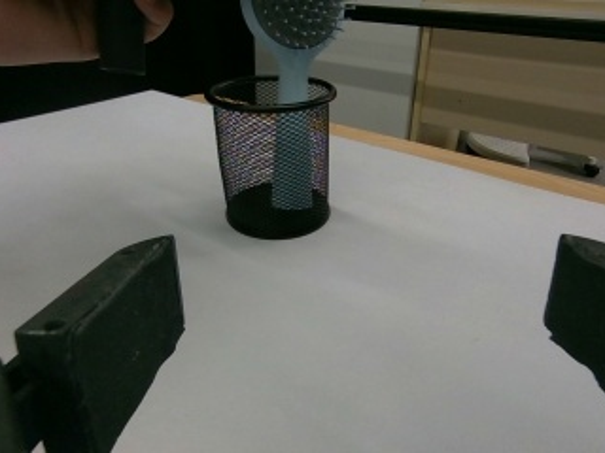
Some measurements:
**Order the surface at (x=449, y=168) and the hairbrush near (x=292, y=23) by distance to the camera: which is closest?**
Pretty sure it's the hairbrush near (x=292, y=23).

**If I'm looking through this camera, how far away is the surface at (x=483, y=144)?**
I'd estimate 185.1 cm.

**Depth estimate for the surface at (x=500, y=125), please.**
The camera is 134.9 cm from the surface at (x=500, y=125).

**Which one's further back, the surface at (x=182, y=342) or the surface at (x=490, y=172)?**
The farther one is the surface at (x=490, y=172).

**How much further from the camera does the surface at (x=481, y=93) appear to be than the surface at (x=394, y=385)?**
By about 114.6 cm.

**Please estimate how far the hairbrush near (x=292, y=23) lies from the surface at (x=394, y=385).**
Roughly 22.6 cm in a straight line.

